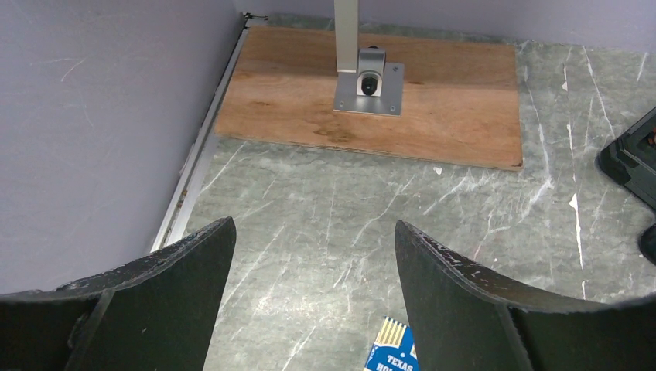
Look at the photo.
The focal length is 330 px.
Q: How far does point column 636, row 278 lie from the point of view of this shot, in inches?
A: The depth is 15.4 in.
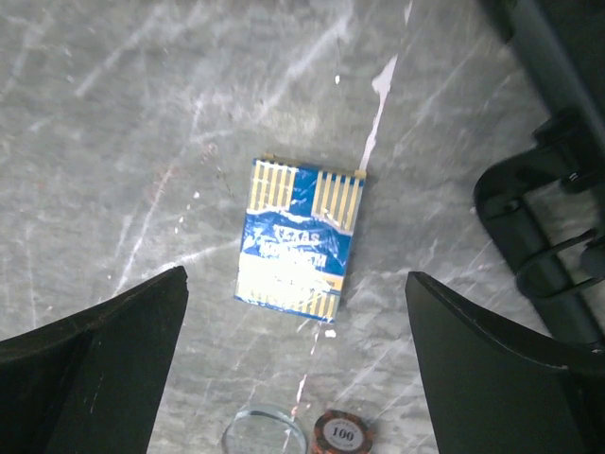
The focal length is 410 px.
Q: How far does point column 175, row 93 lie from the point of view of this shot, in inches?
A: The depth is 10.1 in.
